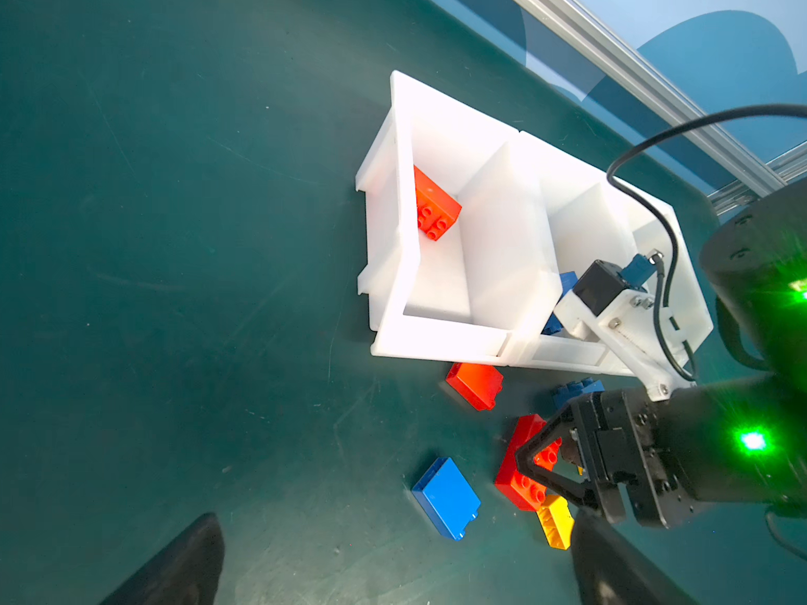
To push the small yellow lego located at [556, 519] away from the gripper, which side of it should your hand go on, left or right, as seen from the camera?
A) left B) right
=> A
After a horizontal flip of this photo, the small yellow lego located at [556, 519] would be on which side of the gripper: right or left?
A) right B) left
=> B
In a sideways sweep starting at the far left edge of the camera view, does the gripper line up with the red lego located at [521, 489] before or after its current spot?
A) after B) before
=> A
